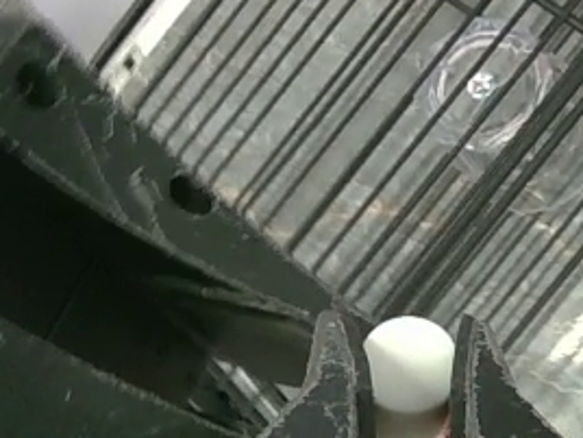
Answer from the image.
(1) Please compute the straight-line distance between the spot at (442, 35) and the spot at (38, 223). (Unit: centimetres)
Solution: 40.0 cm.
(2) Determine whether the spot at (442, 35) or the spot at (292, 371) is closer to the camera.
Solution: The spot at (292, 371).
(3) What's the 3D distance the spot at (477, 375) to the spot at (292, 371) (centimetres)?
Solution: 7.1 cm.
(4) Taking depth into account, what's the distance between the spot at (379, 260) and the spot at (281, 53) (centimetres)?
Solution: 16.5 cm.
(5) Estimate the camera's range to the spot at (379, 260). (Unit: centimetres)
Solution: 50.9 cm.
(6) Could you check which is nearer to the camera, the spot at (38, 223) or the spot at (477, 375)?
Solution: The spot at (477, 375).
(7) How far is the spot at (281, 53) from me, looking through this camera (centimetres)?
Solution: 58.2 cm.
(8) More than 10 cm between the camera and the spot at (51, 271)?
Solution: Yes.
